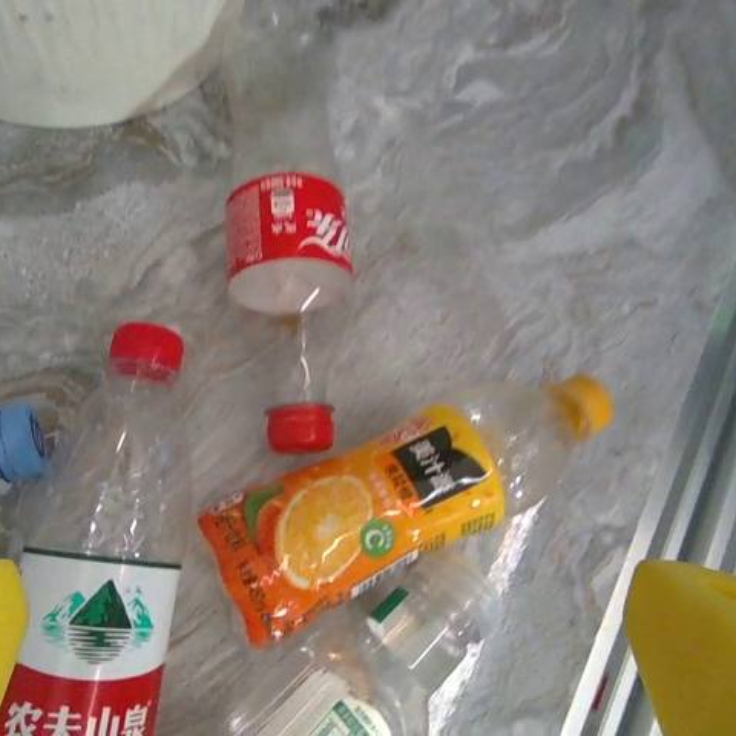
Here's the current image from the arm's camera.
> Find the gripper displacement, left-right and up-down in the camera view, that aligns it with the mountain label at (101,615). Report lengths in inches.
3.1 left; 3.9 down
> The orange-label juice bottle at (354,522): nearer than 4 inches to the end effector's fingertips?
No.
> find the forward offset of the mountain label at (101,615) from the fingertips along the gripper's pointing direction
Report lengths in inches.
3.3
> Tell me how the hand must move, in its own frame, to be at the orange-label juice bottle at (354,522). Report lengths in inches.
0.5 right; 3.4 down; 4.8 forward
